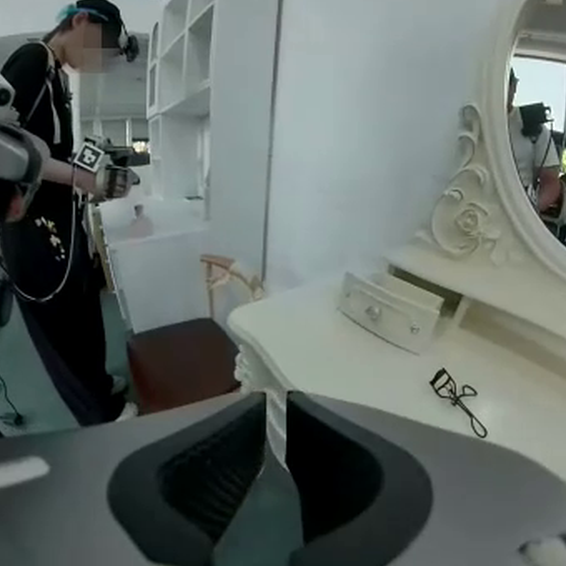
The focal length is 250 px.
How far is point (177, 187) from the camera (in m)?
1.42
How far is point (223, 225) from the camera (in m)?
0.93
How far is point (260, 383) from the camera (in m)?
0.43
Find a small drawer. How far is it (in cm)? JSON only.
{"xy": [403, 322], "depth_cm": 36.2}
